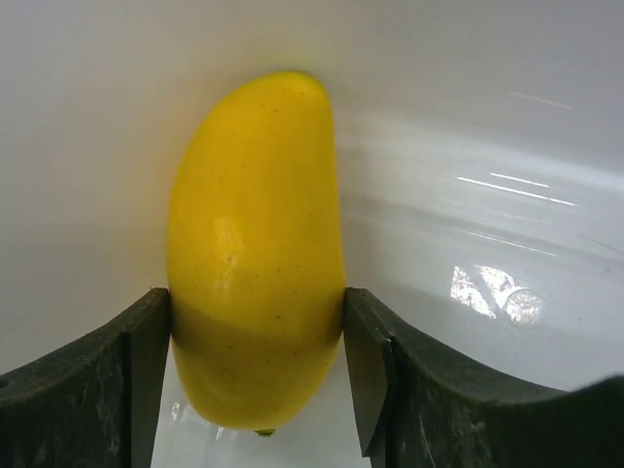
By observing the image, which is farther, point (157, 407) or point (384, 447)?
point (157, 407)

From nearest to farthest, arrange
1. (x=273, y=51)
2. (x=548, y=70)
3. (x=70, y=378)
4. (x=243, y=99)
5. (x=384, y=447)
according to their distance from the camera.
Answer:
(x=70, y=378)
(x=384, y=447)
(x=243, y=99)
(x=548, y=70)
(x=273, y=51)

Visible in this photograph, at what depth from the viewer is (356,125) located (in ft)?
0.585

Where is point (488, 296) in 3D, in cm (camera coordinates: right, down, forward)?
(6.4, 2.3, 16.9)

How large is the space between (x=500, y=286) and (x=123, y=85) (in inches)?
7.10

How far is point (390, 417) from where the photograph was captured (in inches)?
3.48

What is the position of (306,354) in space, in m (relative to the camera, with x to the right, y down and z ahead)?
(-0.002, 0.036, 0.135)

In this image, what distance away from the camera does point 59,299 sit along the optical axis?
0.203 meters

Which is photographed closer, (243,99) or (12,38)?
(243,99)

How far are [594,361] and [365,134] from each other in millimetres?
115

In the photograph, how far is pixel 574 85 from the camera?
0.527 feet

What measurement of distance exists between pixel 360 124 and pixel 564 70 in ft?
0.234

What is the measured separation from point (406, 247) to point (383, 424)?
9.0cm

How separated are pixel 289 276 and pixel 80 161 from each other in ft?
0.436

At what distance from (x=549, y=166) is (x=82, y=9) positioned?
21.2cm

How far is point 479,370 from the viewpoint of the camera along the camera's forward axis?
0.269ft

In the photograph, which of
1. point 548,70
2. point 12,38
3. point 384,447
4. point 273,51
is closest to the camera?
point 384,447

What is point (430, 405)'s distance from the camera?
67mm

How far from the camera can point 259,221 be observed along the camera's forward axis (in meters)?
0.129

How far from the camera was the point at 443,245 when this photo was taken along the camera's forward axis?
17.2 centimetres

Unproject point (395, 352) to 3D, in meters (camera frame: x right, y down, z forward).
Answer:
(0.017, 0.024, 0.092)

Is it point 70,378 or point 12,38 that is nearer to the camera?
point 70,378

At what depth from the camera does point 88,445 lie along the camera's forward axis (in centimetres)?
7.4
